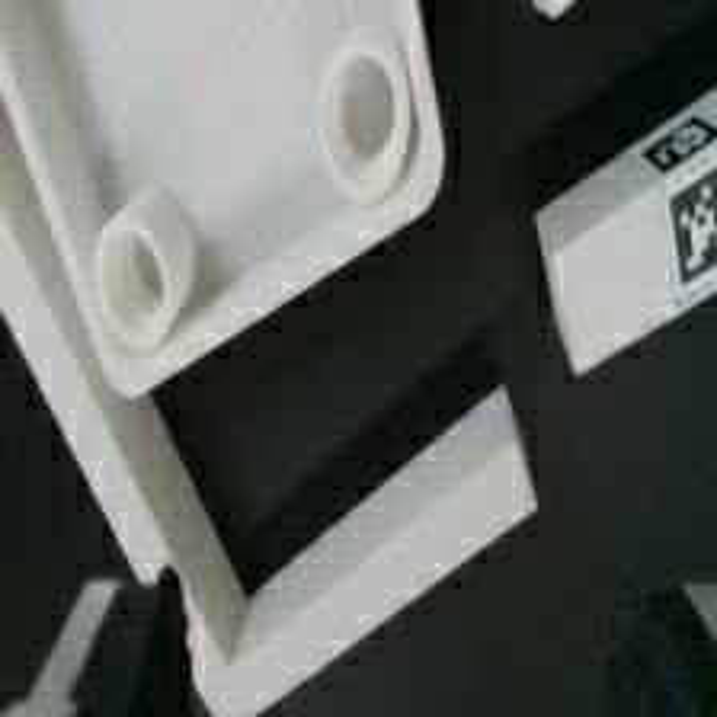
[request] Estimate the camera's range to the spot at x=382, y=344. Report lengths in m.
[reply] 0.234
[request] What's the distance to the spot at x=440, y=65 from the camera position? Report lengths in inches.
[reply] 8.0
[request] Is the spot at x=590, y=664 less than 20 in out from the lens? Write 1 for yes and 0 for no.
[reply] 1
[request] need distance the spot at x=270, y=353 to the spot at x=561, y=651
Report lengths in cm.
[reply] 17.4
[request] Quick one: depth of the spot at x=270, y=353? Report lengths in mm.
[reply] 239
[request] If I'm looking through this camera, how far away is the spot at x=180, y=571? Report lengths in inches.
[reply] 9.3
